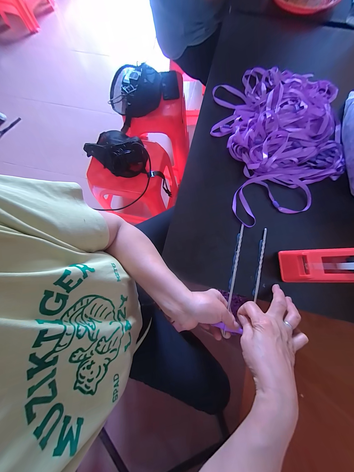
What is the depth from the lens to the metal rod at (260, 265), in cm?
33.8
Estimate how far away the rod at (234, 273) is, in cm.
33.6
